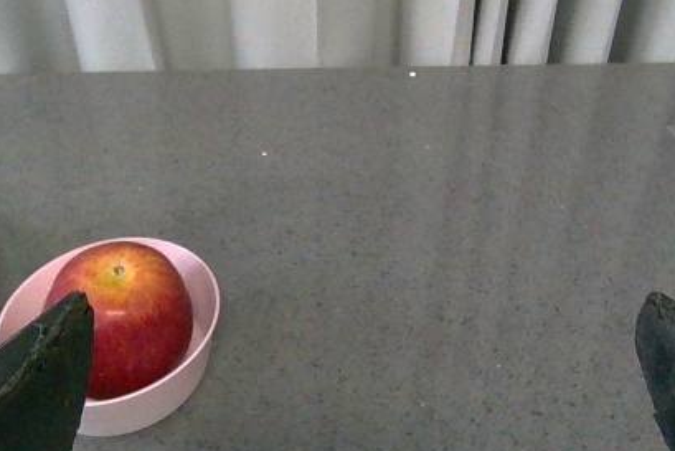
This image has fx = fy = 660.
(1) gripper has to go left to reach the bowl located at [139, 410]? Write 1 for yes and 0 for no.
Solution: 1
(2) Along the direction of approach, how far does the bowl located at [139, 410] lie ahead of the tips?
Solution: 149 mm
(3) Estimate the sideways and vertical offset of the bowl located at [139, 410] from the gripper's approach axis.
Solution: left by 95 mm, then down by 205 mm
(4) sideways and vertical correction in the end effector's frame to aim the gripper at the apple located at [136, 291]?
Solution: left by 98 mm, then down by 154 mm
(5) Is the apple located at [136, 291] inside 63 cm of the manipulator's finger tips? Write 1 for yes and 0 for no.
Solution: 1
